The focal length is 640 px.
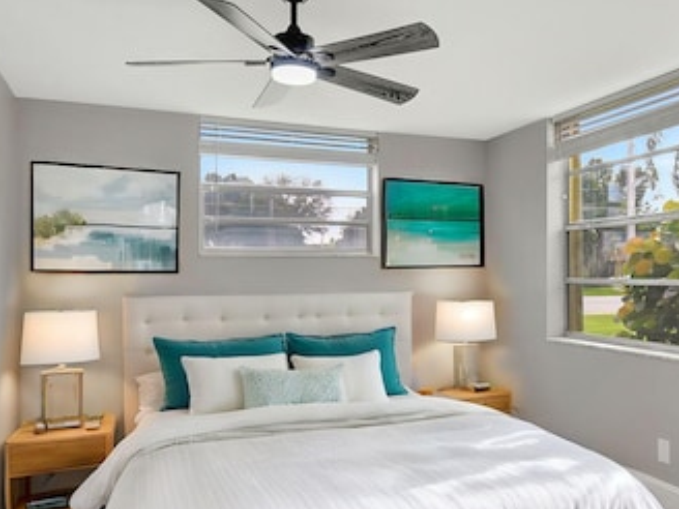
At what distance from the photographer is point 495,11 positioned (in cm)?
281

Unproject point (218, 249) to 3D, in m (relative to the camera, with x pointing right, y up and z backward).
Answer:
(-0.81, 0.02, -4.56)

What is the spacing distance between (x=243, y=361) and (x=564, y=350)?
217cm

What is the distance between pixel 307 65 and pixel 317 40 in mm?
732

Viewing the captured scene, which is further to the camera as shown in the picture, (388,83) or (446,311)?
(446,311)

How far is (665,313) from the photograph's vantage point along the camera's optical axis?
365cm

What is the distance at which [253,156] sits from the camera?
15.4 ft

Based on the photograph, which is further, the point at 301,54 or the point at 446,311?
the point at 446,311

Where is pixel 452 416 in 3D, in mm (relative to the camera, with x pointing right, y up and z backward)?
(597, -853, -3261)

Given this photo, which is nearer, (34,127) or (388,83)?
(388,83)

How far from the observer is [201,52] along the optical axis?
11.1ft

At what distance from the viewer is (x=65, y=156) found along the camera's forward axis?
430 centimetres

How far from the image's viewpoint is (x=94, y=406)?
13.8ft

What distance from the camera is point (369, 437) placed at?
2.91 meters

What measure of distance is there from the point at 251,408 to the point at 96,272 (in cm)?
153

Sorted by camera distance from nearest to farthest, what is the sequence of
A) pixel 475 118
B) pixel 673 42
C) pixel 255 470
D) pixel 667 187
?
pixel 255 470, pixel 673 42, pixel 667 187, pixel 475 118

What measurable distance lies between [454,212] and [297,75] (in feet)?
9.08

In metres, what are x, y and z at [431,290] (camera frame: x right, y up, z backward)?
(0.75, -0.30, -5.04)

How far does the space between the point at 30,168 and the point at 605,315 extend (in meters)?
3.78

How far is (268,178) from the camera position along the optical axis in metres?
4.74

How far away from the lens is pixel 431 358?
5.00 m

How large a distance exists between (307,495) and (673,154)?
291 centimetres

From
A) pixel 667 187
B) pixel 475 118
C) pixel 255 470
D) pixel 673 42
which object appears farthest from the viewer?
pixel 475 118
